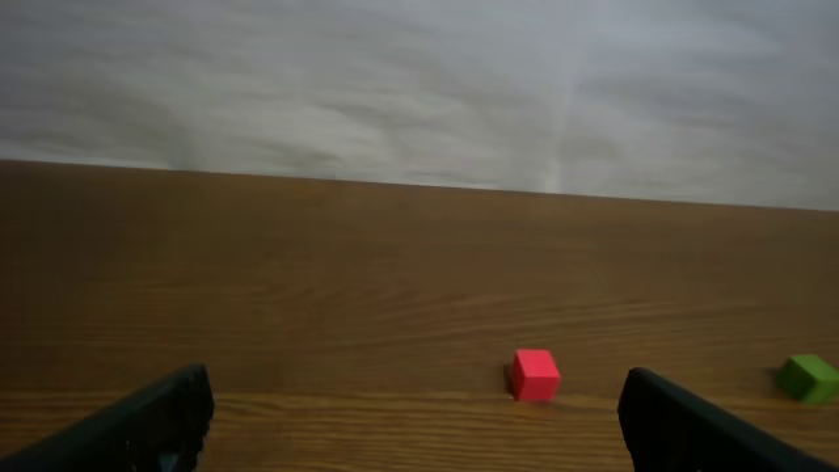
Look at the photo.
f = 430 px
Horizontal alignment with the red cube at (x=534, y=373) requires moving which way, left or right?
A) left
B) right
B

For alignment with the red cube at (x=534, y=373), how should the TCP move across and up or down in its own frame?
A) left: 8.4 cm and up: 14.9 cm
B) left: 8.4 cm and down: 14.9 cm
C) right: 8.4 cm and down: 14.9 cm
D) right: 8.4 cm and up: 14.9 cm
C

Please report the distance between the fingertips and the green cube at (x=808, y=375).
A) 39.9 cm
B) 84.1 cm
A

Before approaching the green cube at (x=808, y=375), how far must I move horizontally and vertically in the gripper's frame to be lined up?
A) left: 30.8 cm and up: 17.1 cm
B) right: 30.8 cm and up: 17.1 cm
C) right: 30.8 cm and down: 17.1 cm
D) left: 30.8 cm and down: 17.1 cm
C

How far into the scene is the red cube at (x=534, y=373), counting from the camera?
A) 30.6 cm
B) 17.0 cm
A

